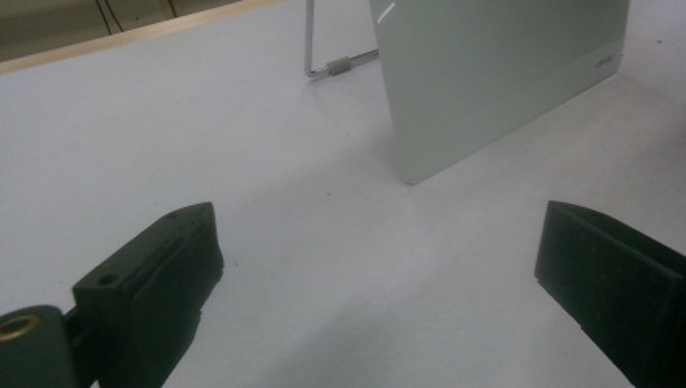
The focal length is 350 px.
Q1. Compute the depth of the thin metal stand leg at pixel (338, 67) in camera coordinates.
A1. Somewhere near 0.28 metres.

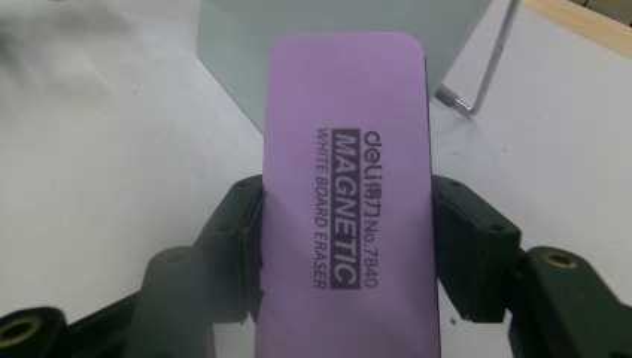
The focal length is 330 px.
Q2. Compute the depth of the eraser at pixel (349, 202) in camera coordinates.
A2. Somewhere near 0.08 metres.

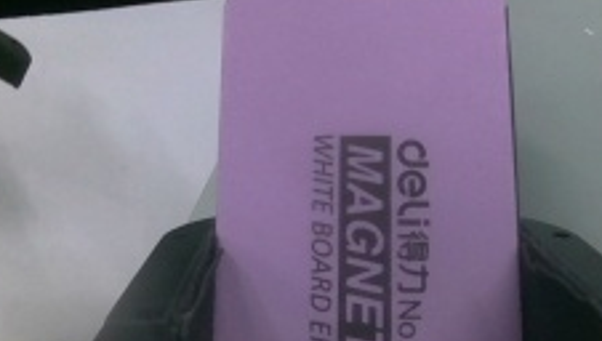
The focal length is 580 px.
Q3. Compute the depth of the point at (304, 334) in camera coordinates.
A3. Somewhere near 0.08 metres.

